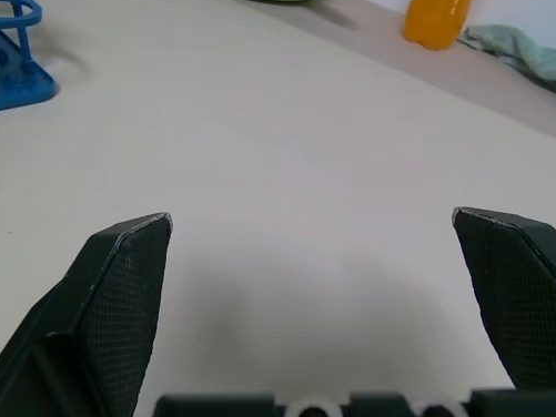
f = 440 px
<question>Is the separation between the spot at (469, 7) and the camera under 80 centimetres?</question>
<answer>Yes</answer>
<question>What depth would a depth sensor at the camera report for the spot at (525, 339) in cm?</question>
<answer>7.4</answer>
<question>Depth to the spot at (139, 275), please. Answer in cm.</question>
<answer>8.1</answer>
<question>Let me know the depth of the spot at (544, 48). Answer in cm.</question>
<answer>48.8</answer>
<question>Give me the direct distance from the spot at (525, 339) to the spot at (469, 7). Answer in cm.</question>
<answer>53.0</answer>
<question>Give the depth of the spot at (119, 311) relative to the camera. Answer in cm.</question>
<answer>7.2</answer>
